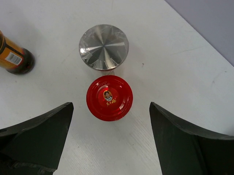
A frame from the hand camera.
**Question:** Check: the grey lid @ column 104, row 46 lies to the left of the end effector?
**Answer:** Yes

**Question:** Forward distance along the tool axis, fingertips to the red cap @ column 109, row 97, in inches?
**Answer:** 1.4 in

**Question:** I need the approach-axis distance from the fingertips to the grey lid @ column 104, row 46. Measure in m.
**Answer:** 0.086 m

